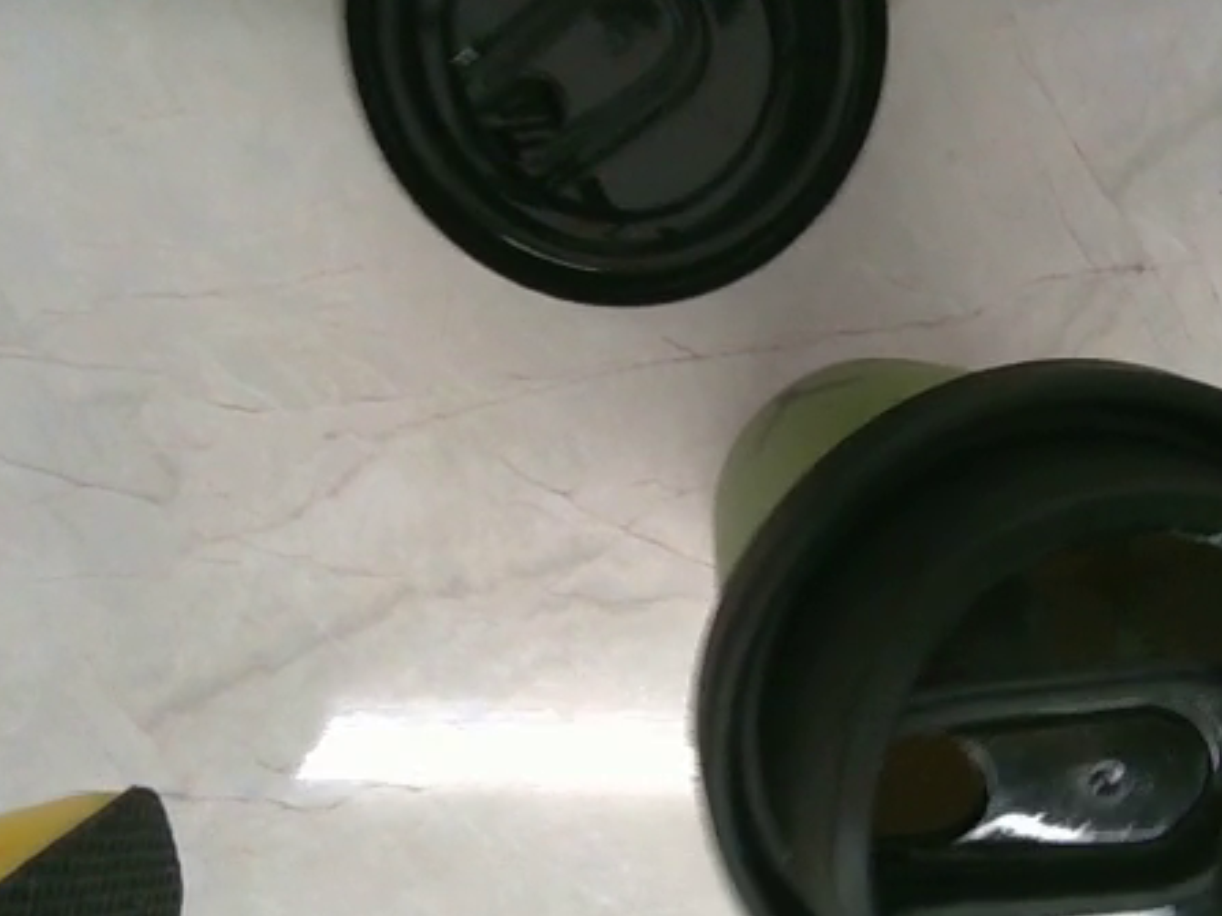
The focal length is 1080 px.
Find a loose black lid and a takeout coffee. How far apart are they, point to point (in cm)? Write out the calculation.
Loose black lid: at (616, 36), depth ≈ 19.1 cm
Takeout coffee: at (1062, 747), depth ≈ 11.7 cm
Offset in the image plane ≈ 11.9 cm
Depth offset = 19.1 − 11.7 = 7.4 cm
Distance = √(offset in the image plane² + depth offset²) = √(11.9² + 7.4²) = 14.0 cm
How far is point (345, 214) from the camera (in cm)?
21.0
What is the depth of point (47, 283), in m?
0.208
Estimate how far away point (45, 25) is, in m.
0.198
